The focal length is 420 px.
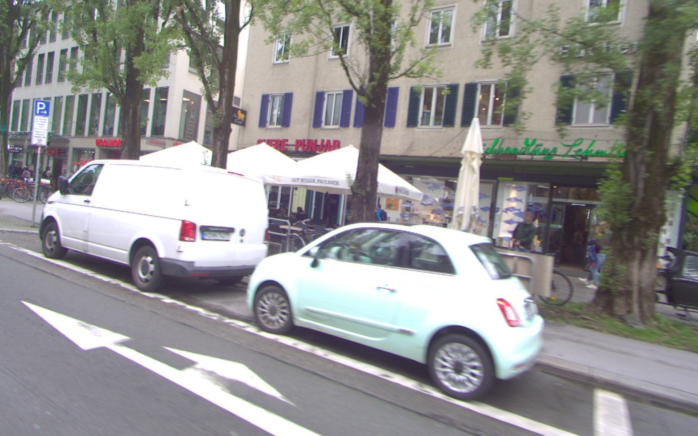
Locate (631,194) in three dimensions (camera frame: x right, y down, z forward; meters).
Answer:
(4.95, -0.39, 7.41)

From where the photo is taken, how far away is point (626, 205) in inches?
294

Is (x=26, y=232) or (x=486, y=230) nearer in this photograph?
(x=26, y=232)

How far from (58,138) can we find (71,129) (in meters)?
2.39

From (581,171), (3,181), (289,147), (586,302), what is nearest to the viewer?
(586,302)

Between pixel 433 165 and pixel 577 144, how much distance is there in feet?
16.9

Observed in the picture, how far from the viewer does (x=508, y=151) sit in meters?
14.0

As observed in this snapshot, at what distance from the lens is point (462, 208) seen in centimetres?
1134

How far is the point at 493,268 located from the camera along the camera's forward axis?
4.27 metres

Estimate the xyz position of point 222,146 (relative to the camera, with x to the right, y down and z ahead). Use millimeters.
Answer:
(-4059, -2197, 13350)

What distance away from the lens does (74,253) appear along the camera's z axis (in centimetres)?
869

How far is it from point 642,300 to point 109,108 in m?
32.4

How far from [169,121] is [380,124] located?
63.0ft

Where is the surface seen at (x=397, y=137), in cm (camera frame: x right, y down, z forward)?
(202, -324, 1752)

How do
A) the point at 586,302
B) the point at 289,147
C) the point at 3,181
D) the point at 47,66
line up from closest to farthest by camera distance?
1. the point at 586,302
2. the point at 289,147
3. the point at 3,181
4. the point at 47,66

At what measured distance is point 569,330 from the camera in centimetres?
684

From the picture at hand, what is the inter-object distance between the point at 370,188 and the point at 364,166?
1.87ft

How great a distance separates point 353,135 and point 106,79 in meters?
9.87

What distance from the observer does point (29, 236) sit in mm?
10052

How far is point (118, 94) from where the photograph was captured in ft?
50.8

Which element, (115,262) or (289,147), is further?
(289,147)

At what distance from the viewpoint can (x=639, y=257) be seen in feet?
24.5
